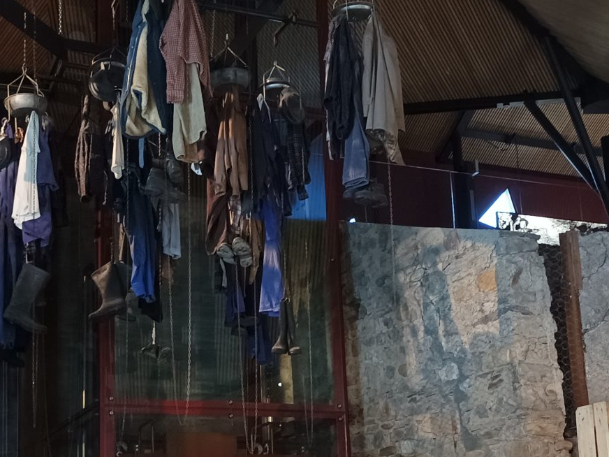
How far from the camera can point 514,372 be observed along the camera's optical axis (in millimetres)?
8100

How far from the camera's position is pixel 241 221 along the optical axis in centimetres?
754

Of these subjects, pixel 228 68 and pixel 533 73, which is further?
pixel 533 73

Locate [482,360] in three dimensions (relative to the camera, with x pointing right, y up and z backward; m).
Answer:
(1.46, -1.08, -8.37)

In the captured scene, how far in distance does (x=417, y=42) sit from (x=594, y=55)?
2.38 m

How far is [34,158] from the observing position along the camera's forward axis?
704 centimetres

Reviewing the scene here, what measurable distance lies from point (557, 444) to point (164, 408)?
132 inches

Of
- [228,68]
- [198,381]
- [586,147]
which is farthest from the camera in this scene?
[586,147]

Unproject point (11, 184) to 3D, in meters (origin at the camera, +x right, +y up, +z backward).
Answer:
(-2.25, 0.33, -7.89)

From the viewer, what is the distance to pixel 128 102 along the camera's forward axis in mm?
6320

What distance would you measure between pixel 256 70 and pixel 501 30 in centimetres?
357

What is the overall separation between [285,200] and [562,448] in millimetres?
2917

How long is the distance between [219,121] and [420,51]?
6.74 metres

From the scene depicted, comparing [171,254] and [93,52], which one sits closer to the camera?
[171,254]

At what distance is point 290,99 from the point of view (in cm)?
741

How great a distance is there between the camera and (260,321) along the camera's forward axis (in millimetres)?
8599

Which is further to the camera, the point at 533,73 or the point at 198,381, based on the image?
the point at 533,73

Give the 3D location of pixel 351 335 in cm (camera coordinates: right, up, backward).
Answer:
(45, -103, -980)

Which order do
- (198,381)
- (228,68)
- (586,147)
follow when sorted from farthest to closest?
(586,147)
(198,381)
(228,68)

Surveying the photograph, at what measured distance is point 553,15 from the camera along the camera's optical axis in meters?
11.7

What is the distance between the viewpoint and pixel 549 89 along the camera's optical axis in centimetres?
1335

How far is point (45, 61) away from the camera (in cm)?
1219

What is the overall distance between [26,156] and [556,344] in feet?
14.3
